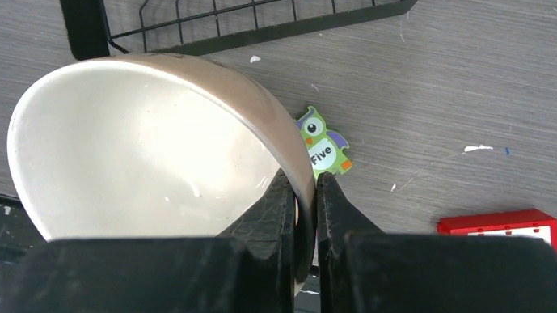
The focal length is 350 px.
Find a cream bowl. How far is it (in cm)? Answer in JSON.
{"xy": [138, 149], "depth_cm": 16.1}
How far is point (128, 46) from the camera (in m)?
0.345
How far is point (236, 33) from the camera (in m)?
0.281
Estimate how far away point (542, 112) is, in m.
0.331
